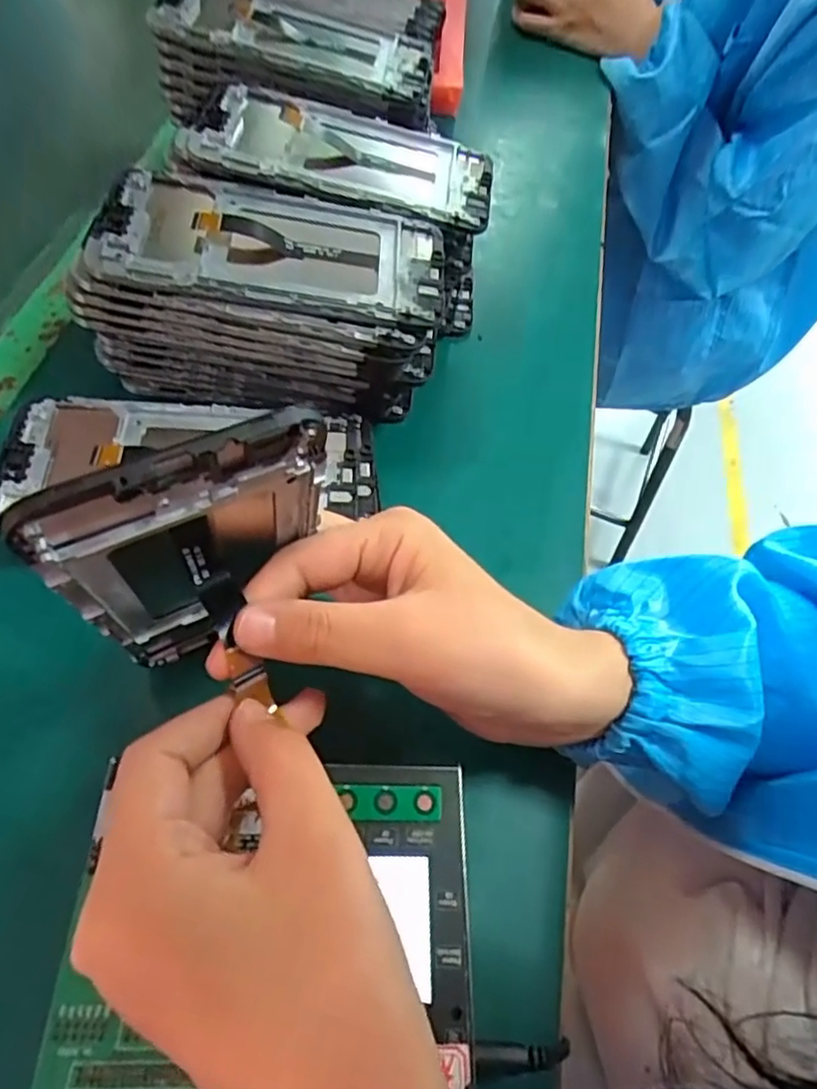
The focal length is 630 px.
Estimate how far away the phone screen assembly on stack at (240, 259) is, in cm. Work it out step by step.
Edge pixels: (93, 219), (443, 278)
Physical size ~ 16.8 cm
Size in pixels = sqrt((443 - 93)**2 + (278 - 219)**2) = 355 px
Depth = focal length * physical size / size in pixels = 630 * 16.8 / 355 = 29.8 cm
